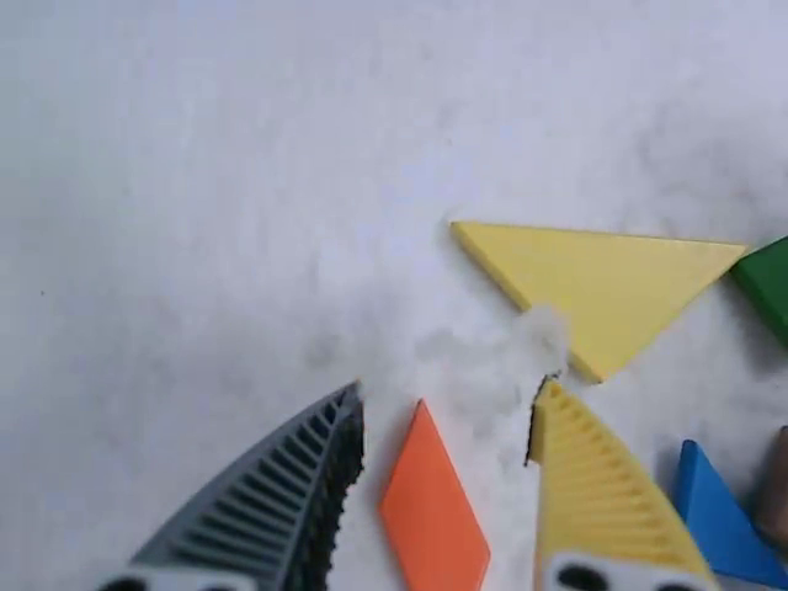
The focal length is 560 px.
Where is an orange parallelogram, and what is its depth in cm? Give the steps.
Location: (431, 518)
Edge pixels: (383, 524), (463, 489)
Apparent size = sqrt((463 - 383)**2 + (524 - 489)**2) = 87 px
True size ~ 2.3 cm
Depth = focal length * true size / apparent size = 560 * 2.3 / 87 = 14.8 cm
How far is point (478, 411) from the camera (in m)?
0.162
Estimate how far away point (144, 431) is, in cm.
16.0
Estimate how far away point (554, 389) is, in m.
0.124
